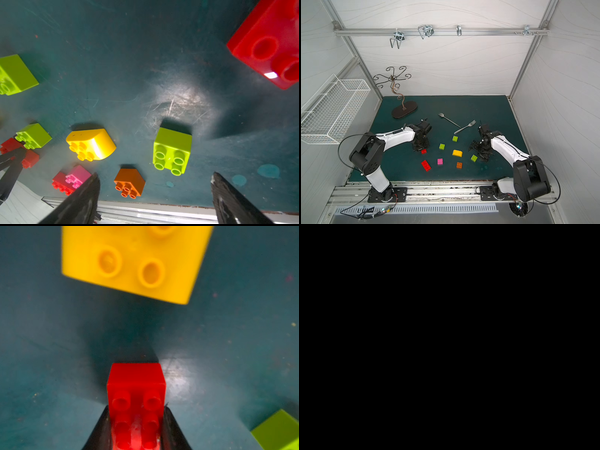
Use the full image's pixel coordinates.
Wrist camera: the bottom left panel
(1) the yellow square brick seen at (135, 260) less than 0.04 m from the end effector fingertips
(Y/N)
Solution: N.
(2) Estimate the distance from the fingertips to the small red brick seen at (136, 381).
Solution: I estimate 0.036 m.
